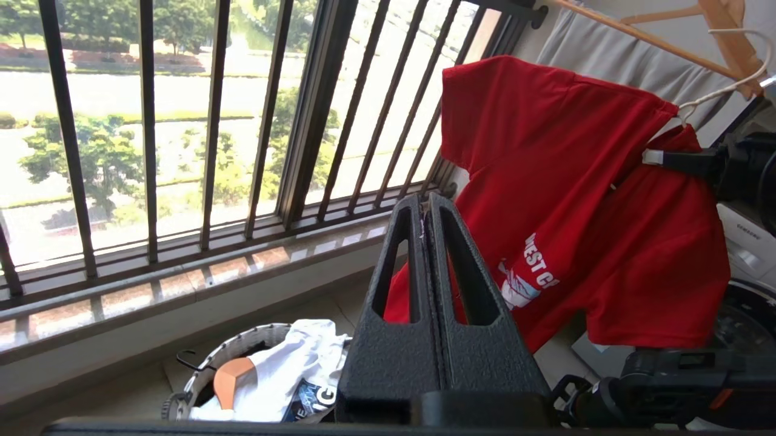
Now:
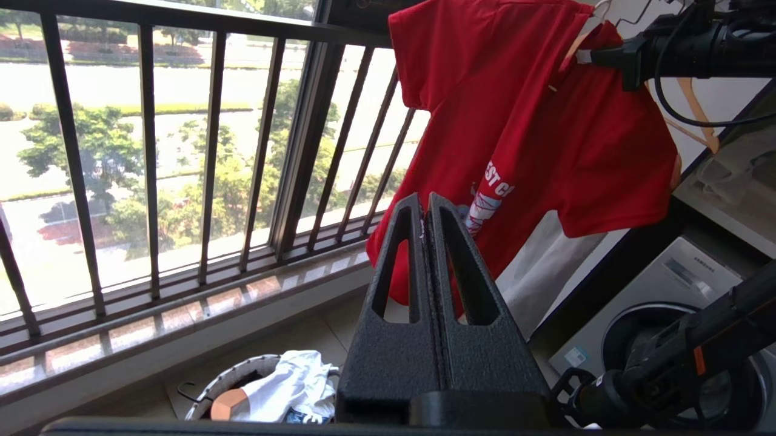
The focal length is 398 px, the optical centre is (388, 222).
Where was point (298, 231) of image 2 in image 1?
[307, 201]
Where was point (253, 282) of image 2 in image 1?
[259, 252]
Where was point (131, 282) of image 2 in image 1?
[126, 246]
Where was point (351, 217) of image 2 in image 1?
[363, 189]
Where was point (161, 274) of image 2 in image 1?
[160, 238]
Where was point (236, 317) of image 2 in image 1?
[241, 287]
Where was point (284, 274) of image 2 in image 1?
[292, 245]
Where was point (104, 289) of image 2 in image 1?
[96, 252]
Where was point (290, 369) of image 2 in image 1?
[302, 338]
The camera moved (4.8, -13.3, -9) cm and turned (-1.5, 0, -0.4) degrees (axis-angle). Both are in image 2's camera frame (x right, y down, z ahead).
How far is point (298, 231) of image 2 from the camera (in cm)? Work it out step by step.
Match in image 1: (307, 201)
Lens distortion: small
Without the rotation = (307, 201) rotated by (1.5, 0, 0.4) degrees = (307, 190)
Shift in y = 190 - 231 = -41 px
Pixels from centre = 190 - 222 = -32 px
Depth = (focal length * move down - pixels from centre * move ahead) / shift = (398 * (-13.3) - (-32) * (-9)) / (-41) = (-5293.4 - 288) / (-41) = -5581.4 / (-41) = 136.1 cm
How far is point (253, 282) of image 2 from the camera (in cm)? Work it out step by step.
Match in image 1: (259, 252)
Lens distortion: small
Without the rotation = (259, 252) rotated by (1.5, 0, 0.4) degrees = (259, 241)
Shift in y = 241 - 282 = -41 px
Pixels from centre = 241 - 222 = 19 px
Depth = (focal length * move down - pixels from centre * move ahead) / shift = (398 * (-13.3) - 19 * (-9)) / (-41) = (-5293.4 - (-171)) / (-41) = -5122.4 / (-41) = 124.9 cm
